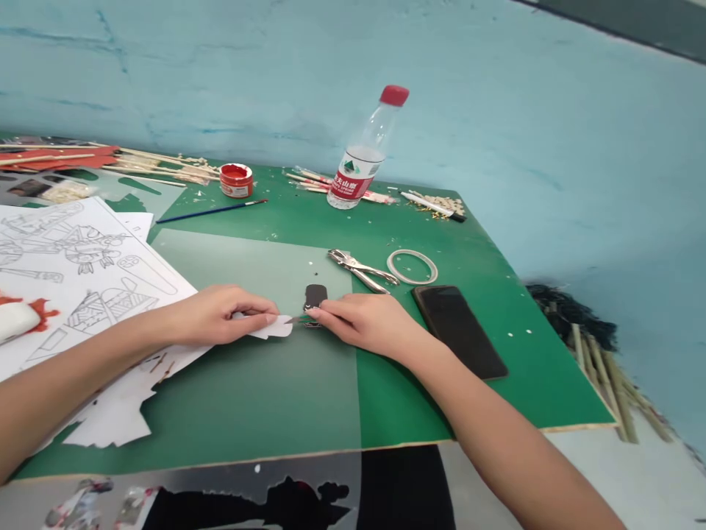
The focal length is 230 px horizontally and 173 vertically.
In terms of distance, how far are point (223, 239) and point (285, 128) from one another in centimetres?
33.3

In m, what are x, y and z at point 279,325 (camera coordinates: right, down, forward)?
(-0.083, 0.090, 0.250)

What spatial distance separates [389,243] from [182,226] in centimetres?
34.9

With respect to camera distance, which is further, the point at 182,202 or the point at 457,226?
the point at 457,226

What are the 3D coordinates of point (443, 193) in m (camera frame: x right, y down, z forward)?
(0.231, -0.251, 0.667)

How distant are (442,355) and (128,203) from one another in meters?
0.515

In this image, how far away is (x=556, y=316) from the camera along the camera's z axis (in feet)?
5.032

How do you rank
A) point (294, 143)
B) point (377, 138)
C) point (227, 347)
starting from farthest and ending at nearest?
1. point (294, 143)
2. point (377, 138)
3. point (227, 347)

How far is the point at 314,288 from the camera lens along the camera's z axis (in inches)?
12.76

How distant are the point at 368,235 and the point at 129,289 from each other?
0.374 metres

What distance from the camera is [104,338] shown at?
0.159 meters

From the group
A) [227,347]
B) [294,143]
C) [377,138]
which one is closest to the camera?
[227,347]

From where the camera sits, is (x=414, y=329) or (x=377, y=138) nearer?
(x=414, y=329)

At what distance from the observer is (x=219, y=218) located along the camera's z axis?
0.345 m

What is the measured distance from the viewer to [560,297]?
161.7 cm

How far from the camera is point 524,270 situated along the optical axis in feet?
4.723

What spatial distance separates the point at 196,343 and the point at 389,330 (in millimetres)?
191

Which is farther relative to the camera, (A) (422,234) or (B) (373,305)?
(A) (422,234)

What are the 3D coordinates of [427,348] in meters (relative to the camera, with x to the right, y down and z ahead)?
(0.077, 0.119, 0.269)

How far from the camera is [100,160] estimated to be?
0.312m

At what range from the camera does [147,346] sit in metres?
0.168

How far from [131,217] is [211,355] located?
291mm

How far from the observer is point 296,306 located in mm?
307
